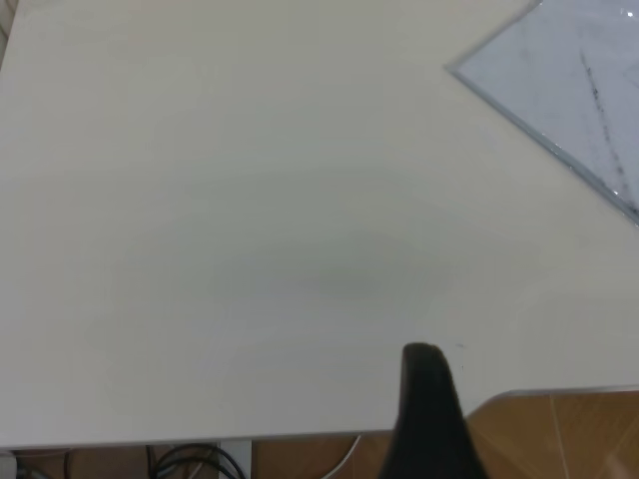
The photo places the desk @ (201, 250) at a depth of 49.8 cm.
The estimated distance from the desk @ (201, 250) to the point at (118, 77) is 21.0 cm.
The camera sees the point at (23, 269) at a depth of 49.5 cm.
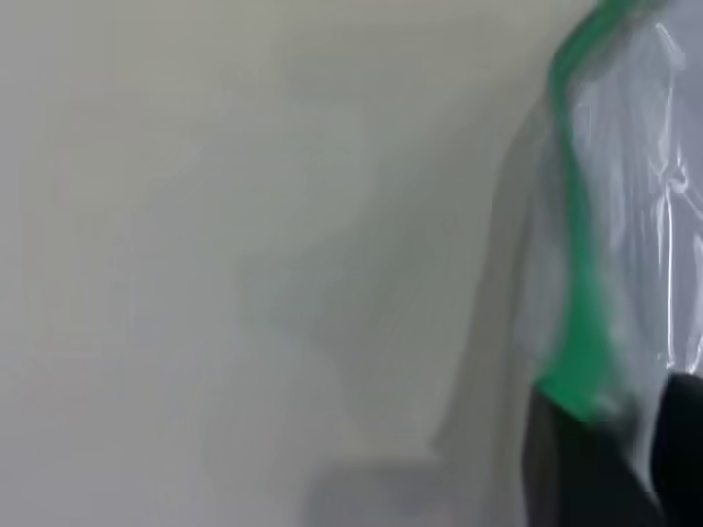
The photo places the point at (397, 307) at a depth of 24.7 cm.
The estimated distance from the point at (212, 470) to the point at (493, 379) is 10.3 cm.
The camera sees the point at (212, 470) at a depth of 23.7 cm.
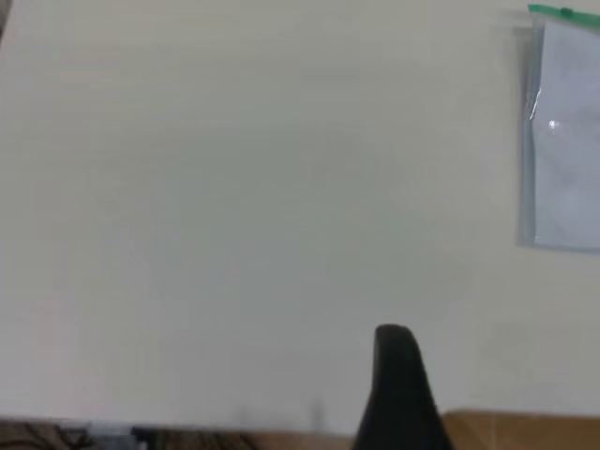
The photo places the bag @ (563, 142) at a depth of 53.1 cm.
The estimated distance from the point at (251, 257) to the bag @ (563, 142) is 30.4 cm.
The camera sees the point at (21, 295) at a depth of 47.3 cm.
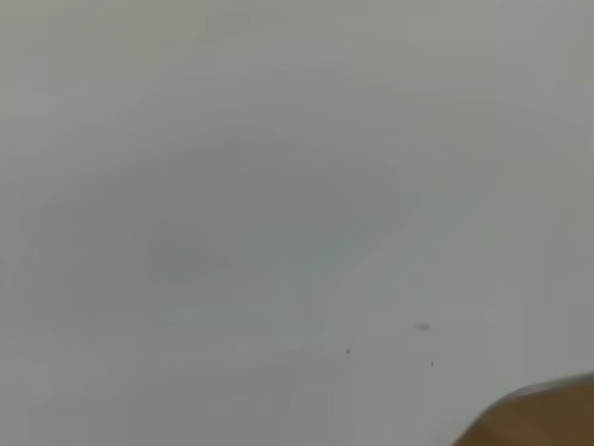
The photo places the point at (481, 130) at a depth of 47.8 cm.
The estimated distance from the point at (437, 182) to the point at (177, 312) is 12.6 cm.
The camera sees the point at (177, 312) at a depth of 44.8 cm.
